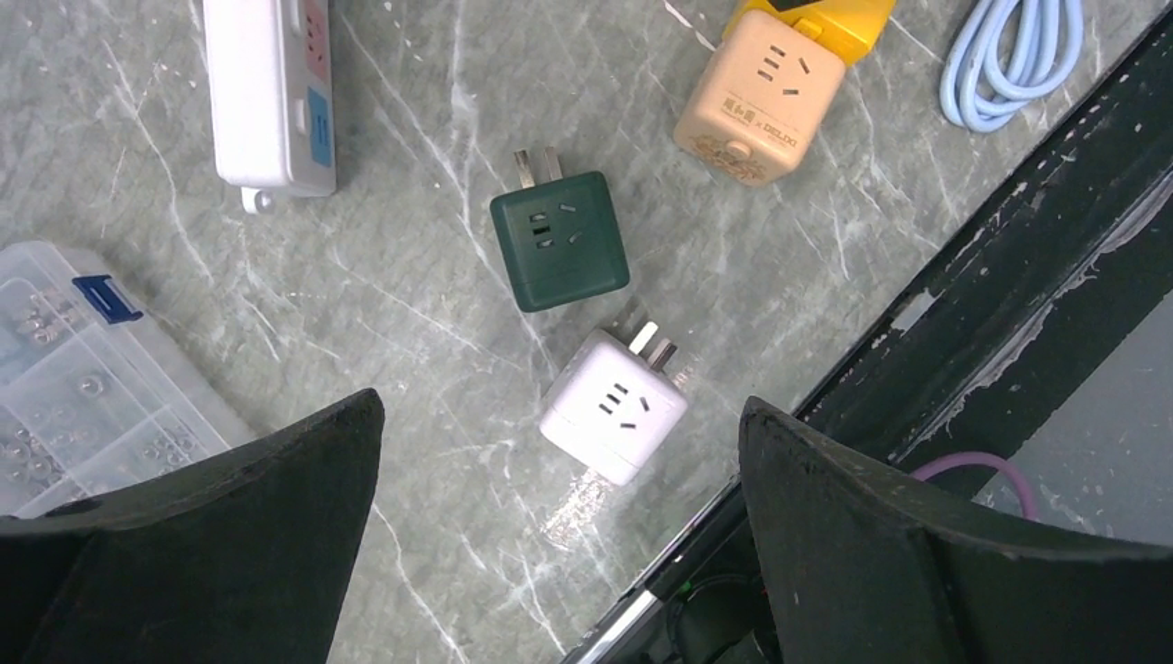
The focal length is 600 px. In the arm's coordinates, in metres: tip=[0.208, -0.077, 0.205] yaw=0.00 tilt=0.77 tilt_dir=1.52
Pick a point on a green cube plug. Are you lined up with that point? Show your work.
Green cube plug: at (555, 224)
Where the gripper would land, going straight down: (558, 325)
Gap right in the picture: about -0.002 m
Gap up in the picture: about 0.053 m
Picture right, in the arm's axes = (cos(yaw), sin(yaw)) = (cos(0.00), sin(0.00)) = (1.000, 0.000)
Picture up, in the arm's axes = (-sin(yaw), cos(yaw)) = (0.000, 1.000)
Move = gap right * picture right + gap up * picture up = -0.002 * (1.000, 0.000) + 0.053 * (0.000, 1.000) = (-0.002, 0.053) m
Goal = tip + move = (0.208, -0.077) + (-0.002, 0.053) = (0.206, -0.024) m
Distance to move = sqrt((-0.002)^2 + 0.053^2) = 0.053 m
Lined up (within 0.02 m)? 0.053 >= 0.02, so no
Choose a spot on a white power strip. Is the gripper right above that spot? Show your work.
White power strip: at (266, 33)
Where the gripper would land, going straight down: (558, 325)
Gap right in the picture: about -0.120 m
Gap up in the picture: about 0.127 m
Picture right, in the arm's axes = (cos(yaw), sin(yaw)) = (cos(0.00), sin(0.00)) = (1.000, 0.000)
Picture up, in the arm's axes = (-sin(yaw), cos(yaw)) = (0.000, 1.000)
Move = gap right * picture right + gap up * picture up = -0.120 * (1.000, 0.000) + 0.127 * (0.000, 1.000) = (-0.120, 0.127) m
Goal = tip + move = (0.208, -0.077) + (-0.120, 0.127) = (0.088, 0.050) m
Distance to move = sqrt((-0.120)^2 + 0.127^2) = 0.175 m
Lined up (within 0.02 m)? 0.175 >= 0.02, so no
